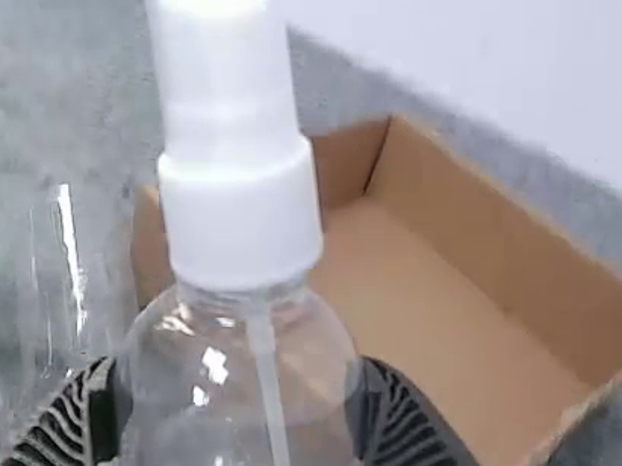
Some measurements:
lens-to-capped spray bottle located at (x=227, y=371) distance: 10.9 centimeters
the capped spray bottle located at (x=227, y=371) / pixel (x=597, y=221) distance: 42.7 centimeters
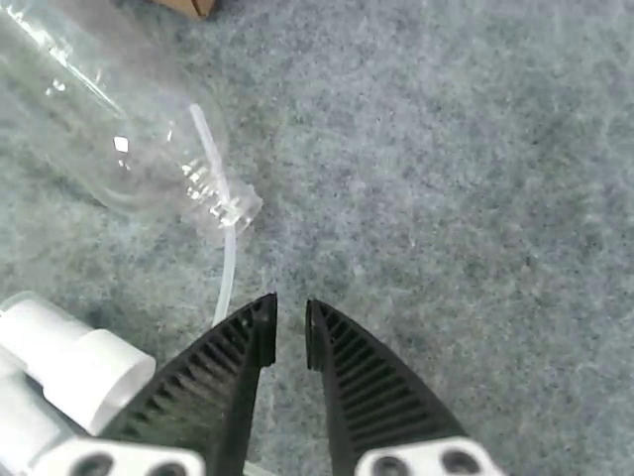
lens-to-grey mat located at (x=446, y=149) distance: 14.7 centimeters
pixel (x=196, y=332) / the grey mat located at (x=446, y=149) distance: 9.9 centimeters
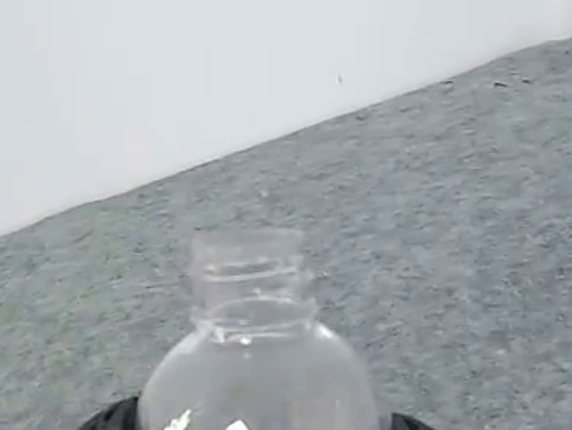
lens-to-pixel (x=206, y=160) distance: 49.0 centimeters
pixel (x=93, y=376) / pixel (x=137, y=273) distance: 7.6 centimeters
